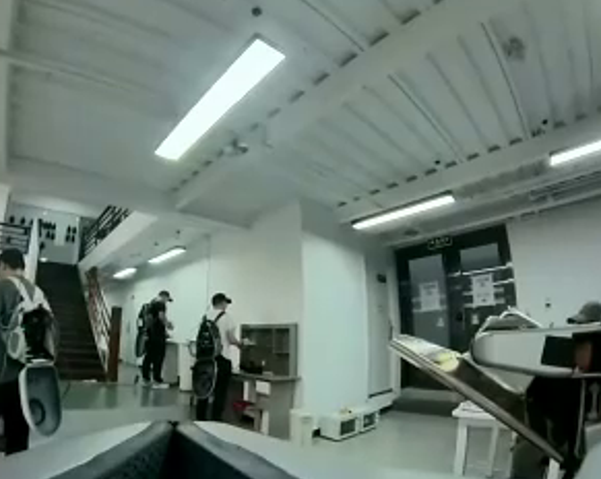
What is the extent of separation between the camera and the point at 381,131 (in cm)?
292.1

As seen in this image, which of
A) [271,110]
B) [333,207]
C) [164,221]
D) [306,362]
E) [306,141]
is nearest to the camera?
[271,110]

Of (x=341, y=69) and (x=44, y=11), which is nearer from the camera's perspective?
(x=44, y=11)

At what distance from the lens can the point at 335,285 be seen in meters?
4.155

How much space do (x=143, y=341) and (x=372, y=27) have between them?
4.382 m

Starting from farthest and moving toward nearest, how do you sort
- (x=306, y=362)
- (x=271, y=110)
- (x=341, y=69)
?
(x=306, y=362)
(x=271, y=110)
(x=341, y=69)

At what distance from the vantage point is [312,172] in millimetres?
3521

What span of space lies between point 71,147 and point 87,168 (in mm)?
410

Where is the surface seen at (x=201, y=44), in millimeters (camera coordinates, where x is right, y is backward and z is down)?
(-523, -1748, -1240)

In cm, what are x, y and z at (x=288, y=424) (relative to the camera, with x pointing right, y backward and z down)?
(-1.5, -319.7, 200.7)

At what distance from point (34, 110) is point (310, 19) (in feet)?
7.090

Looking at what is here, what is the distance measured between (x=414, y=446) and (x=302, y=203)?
299.3cm

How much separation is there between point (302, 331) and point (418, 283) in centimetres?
276.4

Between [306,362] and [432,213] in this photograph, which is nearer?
[306,362]

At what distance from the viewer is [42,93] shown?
5.528ft

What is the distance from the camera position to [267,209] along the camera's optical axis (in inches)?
169.48

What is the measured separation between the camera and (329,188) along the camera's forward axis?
3.934m

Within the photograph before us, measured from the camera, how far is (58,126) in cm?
205.6

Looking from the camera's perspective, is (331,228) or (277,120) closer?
(277,120)

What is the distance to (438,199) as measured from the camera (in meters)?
3.316

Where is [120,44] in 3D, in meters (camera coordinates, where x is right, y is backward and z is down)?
(-0.995, -1.563, -1.269)

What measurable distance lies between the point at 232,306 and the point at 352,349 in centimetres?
172.0

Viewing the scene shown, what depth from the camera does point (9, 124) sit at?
1789 millimetres
